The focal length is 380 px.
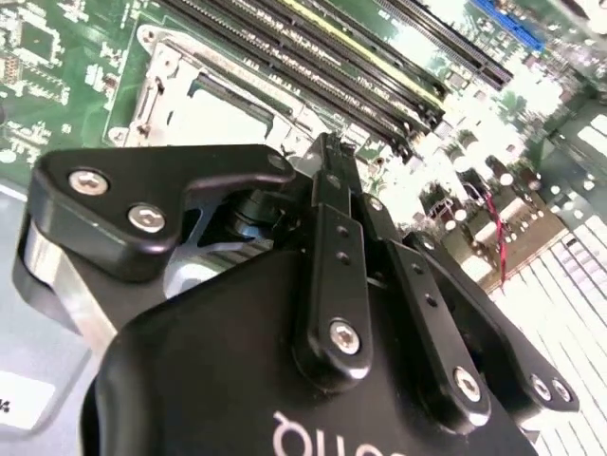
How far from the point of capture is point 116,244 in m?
0.069

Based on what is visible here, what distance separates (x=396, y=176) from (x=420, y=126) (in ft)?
0.109

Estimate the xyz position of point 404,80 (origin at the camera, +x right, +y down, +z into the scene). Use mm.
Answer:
(48, -69, 176)

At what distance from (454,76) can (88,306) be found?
175mm

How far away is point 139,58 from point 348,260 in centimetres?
15.3

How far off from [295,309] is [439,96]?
143 mm

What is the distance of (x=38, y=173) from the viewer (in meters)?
0.071

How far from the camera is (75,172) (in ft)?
0.246

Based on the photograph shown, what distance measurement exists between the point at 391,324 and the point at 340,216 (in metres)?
0.033

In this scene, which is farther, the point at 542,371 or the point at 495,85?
the point at 495,85

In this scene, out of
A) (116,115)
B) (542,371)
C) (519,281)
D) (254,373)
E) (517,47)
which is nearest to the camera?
(254,373)

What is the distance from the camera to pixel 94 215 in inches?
2.73

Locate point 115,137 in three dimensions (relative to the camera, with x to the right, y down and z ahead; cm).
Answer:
(-10.1, -4.8, 20.2)

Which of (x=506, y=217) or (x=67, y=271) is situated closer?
(x=67, y=271)

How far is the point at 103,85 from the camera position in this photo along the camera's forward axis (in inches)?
7.34

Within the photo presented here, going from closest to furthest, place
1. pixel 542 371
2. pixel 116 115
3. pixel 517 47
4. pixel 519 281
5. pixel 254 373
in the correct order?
pixel 254 373 < pixel 542 371 < pixel 517 47 < pixel 116 115 < pixel 519 281

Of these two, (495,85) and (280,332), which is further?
(495,85)

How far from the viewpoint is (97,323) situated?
69mm

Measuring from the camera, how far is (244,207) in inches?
4.47

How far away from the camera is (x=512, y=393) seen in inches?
3.50

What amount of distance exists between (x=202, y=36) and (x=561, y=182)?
0.188 metres

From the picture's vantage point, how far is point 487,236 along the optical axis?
21.1 cm

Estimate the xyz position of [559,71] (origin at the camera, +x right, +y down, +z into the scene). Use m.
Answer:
(0.120, -0.072, 0.172)
